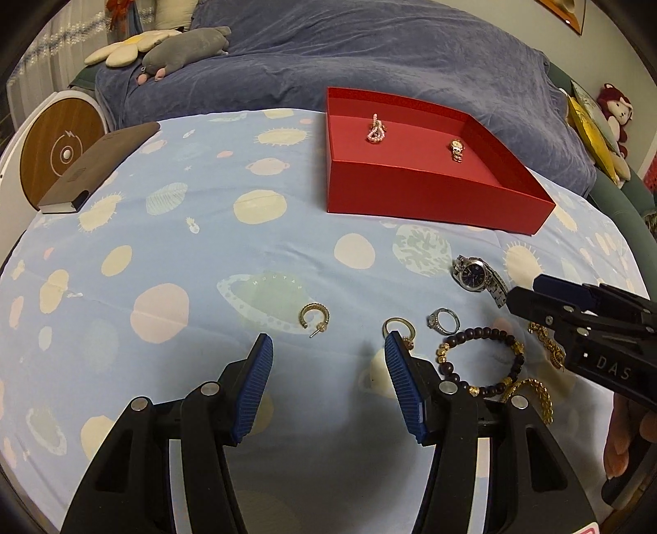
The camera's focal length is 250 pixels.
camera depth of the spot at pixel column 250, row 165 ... 236 millimeters.
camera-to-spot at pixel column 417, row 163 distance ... 270 millimeters.
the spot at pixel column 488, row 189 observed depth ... 175 millimeters.
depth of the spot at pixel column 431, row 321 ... 153 millimeters.
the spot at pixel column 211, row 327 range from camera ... 139 millimeters.
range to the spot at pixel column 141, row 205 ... 194 millimeters.
